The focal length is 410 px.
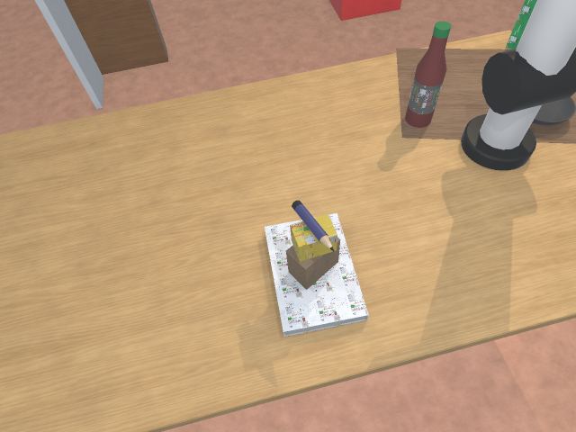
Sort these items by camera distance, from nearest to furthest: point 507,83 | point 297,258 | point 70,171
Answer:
point 297,258 → point 507,83 → point 70,171

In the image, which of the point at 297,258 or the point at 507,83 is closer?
the point at 297,258

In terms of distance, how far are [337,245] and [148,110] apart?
0.645m

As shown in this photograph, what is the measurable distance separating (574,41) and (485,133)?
23.1 cm

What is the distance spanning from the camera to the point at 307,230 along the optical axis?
0.625 m

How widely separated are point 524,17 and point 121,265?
3.624 ft

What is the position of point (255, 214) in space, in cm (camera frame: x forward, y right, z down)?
(83.4, -6.7, -0.3)

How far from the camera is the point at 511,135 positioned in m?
0.813

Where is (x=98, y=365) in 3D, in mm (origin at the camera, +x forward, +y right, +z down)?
(679, -314, 249)

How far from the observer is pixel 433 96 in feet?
2.864

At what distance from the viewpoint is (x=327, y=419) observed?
1302 millimetres

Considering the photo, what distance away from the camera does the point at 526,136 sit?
2.831 feet

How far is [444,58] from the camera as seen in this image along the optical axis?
81.6cm

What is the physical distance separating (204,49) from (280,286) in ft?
7.090

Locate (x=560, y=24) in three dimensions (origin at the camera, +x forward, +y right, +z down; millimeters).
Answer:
(627, 416, -293)

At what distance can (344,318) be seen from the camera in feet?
2.216

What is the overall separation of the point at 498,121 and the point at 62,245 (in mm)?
899

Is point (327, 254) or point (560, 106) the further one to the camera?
point (560, 106)

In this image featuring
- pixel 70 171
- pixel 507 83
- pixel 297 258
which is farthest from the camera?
pixel 70 171

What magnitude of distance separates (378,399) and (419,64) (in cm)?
102.8

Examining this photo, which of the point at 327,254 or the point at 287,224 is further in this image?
the point at 287,224

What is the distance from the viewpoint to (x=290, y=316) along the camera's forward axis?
2.240ft

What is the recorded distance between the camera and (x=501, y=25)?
8.009 feet
